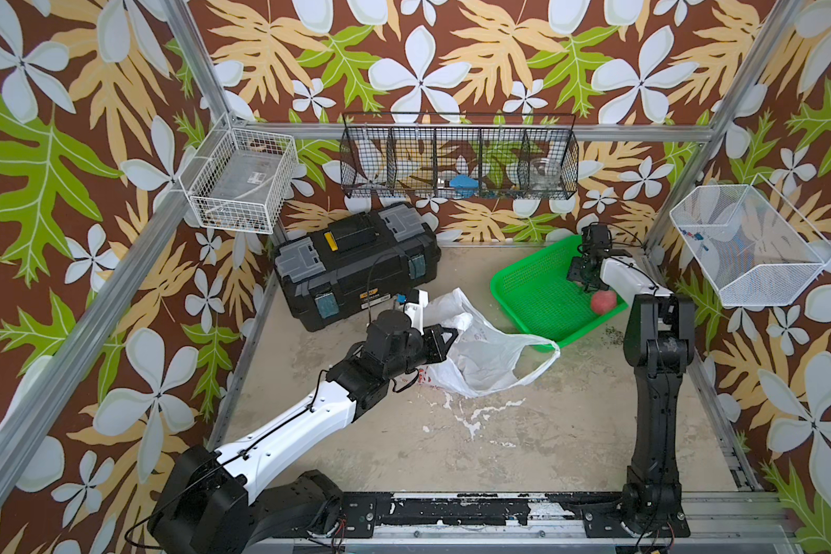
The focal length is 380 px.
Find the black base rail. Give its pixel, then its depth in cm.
(597, 515), 75.7 cm
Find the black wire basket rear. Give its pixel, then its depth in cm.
(417, 155), 99.5 cm
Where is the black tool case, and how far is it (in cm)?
(327, 277), 92.0 cm
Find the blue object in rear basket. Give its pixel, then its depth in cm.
(464, 185), 96.1 cm
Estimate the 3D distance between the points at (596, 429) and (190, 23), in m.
1.220
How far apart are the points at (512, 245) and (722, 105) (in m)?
0.637
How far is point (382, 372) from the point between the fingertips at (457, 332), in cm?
22.0
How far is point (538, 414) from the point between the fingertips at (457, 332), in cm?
29.7
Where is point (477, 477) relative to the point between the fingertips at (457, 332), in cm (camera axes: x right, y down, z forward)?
4.1, 30.8, 2.2
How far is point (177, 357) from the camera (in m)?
0.776
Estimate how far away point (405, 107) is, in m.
0.915
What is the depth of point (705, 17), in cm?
77.7
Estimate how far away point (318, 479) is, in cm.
67.4
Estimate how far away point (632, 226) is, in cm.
122.1
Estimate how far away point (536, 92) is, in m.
0.891
